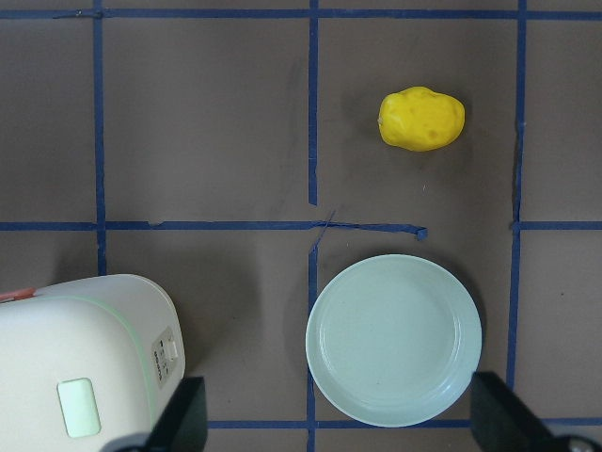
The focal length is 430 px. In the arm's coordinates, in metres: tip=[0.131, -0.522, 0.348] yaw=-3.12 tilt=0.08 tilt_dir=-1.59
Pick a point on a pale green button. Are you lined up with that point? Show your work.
Pale green button: pixel (76, 393)
Where the gripper would land: (313, 272)
Error right in the picture ~ -0.185 m
Error up in the picture ~ -0.066 m
Picture right, in the arm's axes = (cos(yaw), sin(yaw)) = (cos(-3.12), sin(-3.12)) = (-1.000, -0.022)
Picture up, in the arm's axes = (-sin(yaw), cos(yaw)) = (0.022, -1.000)
Move = error right * picture right + error up * picture up = -0.185 * (-1.000, -0.022) + (-0.066) * (0.022, -1.000) = (0.184, 0.070) m
Goal = tip + move = (0.131, -0.522) + (0.184, 0.070) = (0.315, -0.452) m
Length of the move = sqrt(0.184**2 + 0.070**2) = 0.197 m
Lined up (within 0.02 m)? 0.197 >= 0.02, so no
